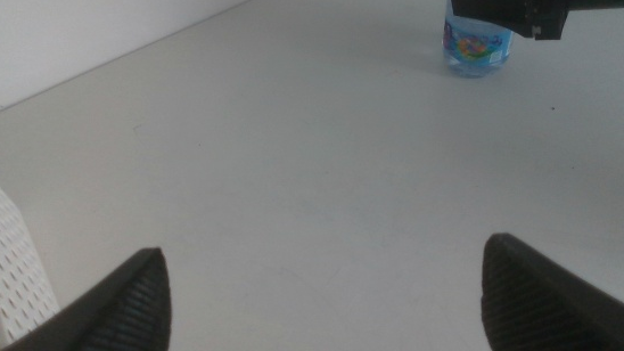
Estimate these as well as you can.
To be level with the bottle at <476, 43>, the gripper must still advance 378mm.
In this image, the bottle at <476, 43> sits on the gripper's right.
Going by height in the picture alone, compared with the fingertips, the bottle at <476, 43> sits higher.
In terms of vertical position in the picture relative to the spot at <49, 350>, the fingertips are further up.
